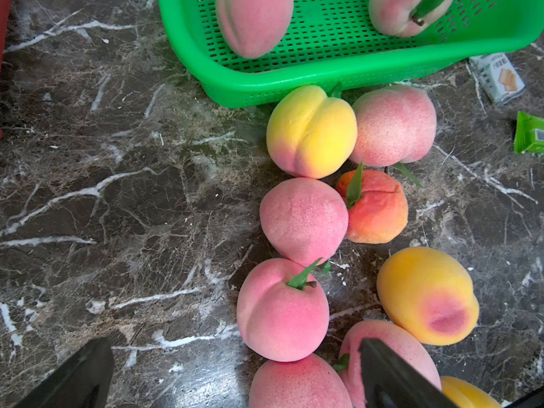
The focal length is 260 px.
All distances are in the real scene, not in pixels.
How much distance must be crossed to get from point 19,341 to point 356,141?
34.8cm

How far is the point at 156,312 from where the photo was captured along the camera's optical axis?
234 mm

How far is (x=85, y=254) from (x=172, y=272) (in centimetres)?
8.3

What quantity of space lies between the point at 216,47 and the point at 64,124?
0.18m

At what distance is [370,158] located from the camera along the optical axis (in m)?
0.27

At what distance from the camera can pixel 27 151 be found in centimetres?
21.8

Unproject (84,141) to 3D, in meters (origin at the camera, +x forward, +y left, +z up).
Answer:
(0.235, 0.190, 0.059)

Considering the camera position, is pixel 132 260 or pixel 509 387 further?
pixel 509 387

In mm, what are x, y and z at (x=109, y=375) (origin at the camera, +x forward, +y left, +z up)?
(87, 60, -59)

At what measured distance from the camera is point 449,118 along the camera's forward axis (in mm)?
376

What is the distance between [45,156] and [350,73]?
288 mm

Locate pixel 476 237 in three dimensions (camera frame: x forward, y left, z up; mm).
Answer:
(358, -246, -39)

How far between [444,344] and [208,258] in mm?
222

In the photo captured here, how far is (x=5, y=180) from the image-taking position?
20.8cm

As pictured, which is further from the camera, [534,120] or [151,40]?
[534,120]

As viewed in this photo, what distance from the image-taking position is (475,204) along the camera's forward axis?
366 millimetres

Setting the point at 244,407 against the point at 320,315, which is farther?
the point at 244,407

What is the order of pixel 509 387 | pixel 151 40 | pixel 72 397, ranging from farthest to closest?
pixel 509 387 > pixel 151 40 > pixel 72 397

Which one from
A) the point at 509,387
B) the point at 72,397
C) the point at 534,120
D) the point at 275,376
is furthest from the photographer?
the point at 534,120

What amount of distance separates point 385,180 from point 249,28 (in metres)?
0.18

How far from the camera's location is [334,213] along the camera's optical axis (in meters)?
0.22

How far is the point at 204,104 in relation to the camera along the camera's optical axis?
278 mm

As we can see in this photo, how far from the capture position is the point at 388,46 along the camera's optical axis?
0.36m
